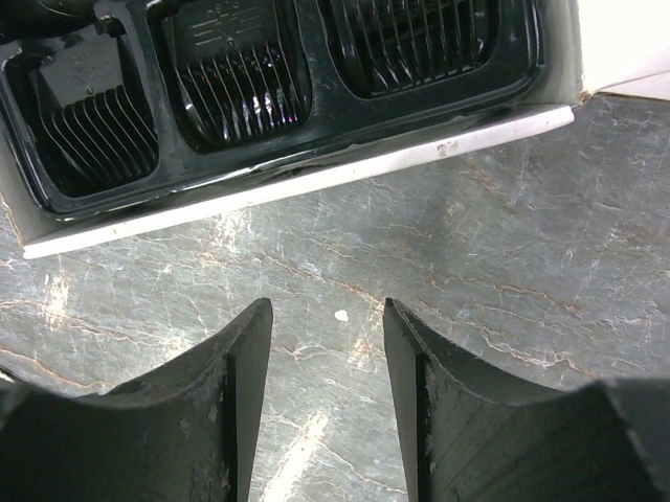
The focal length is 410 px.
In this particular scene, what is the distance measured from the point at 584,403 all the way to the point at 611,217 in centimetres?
17.6

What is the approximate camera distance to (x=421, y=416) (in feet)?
0.293

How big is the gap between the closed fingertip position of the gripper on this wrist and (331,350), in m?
0.079

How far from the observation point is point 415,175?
189 millimetres

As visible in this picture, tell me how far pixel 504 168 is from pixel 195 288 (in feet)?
0.549

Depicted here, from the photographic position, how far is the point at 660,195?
0.174 meters

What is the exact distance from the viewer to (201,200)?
5.73 inches

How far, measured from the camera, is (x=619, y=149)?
17.2 centimetres

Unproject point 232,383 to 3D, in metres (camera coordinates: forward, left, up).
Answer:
(0.091, 0.022, -0.029)

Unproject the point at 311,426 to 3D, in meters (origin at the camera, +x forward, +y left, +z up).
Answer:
(0.236, 0.012, -0.101)

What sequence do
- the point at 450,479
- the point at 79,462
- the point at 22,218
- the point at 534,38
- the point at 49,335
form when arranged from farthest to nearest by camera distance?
the point at 49,335 → the point at 22,218 → the point at 534,38 → the point at 450,479 → the point at 79,462

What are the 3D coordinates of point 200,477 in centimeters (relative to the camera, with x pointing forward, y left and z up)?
(7.0, 2.3, -3.9)

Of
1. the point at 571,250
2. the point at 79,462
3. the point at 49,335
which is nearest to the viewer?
the point at 79,462

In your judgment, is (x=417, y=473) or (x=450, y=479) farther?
(x=417, y=473)

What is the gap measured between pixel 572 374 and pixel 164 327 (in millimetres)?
219

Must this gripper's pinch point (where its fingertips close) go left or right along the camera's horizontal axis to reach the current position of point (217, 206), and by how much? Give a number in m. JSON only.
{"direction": "left", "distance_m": 0.039}

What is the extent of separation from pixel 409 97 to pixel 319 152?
0.034 metres

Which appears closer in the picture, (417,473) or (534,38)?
(417,473)

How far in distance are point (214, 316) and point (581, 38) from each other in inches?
7.92

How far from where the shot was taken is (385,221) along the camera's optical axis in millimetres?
197

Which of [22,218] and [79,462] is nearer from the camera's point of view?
[79,462]

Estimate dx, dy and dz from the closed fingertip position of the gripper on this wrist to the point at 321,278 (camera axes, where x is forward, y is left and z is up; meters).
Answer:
(0.061, 0.004, 0.007)

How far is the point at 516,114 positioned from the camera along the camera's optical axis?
0.126 m

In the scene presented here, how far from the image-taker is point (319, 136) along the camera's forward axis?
0.137m

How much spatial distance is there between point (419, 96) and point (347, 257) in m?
0.094

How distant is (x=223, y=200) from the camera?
0.469 feet

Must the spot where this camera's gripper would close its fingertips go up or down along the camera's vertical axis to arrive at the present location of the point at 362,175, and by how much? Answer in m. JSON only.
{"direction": "up", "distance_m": 0.046}
